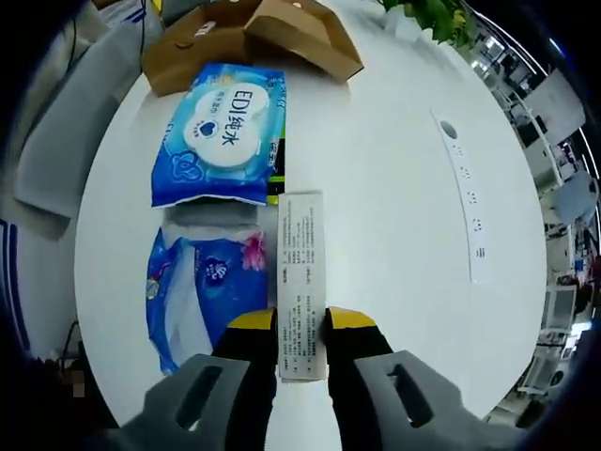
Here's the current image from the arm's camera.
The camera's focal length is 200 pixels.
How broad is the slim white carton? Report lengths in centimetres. That'd be about 2.8 cm.
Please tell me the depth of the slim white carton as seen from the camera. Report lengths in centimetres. Close to 11.1 cm.
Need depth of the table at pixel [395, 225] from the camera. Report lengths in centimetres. The table sits about 19.3 cm away.
